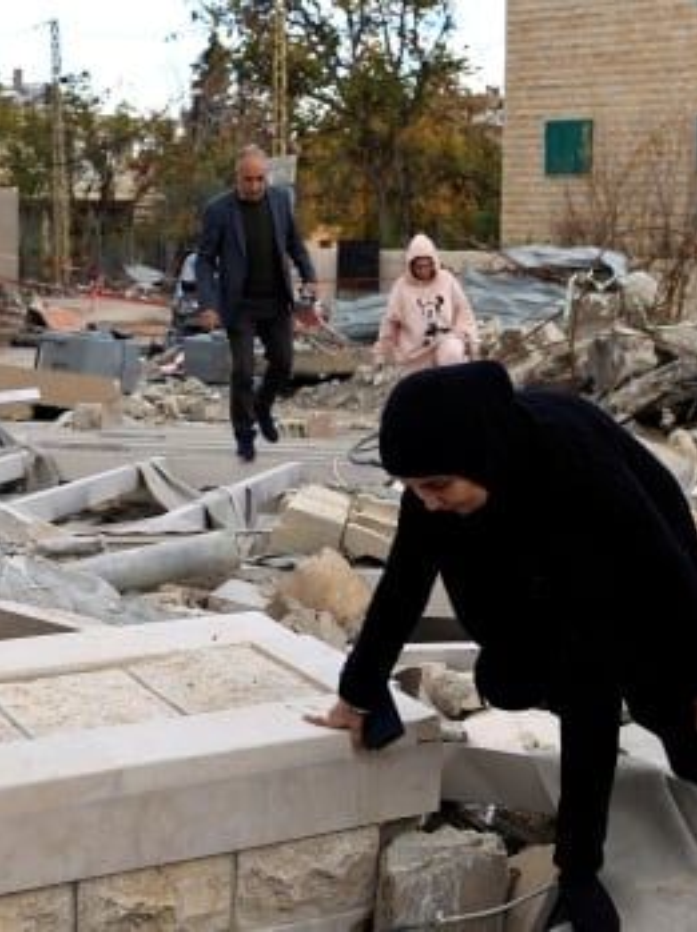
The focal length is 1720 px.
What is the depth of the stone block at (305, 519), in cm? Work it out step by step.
Edges: (275, 519), (349, 519)
Real size ~ 30.7 cm
Apparent size = 349 - 275 = 74 px
Depth = focal length * real size / apparent size = 1720 * 30.7 / 74 = 713.6 cm
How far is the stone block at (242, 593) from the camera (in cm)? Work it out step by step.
Edges: (206, 600), (269, 598)
Real size ~ 22.1 cm
Apparent size = sqrt((269 - 206)**2 + (600 - 598)**2) = 63 px
Depth = focal length * real size / apparent size = 1720 * 22.1 / 63 = 603.4 cm
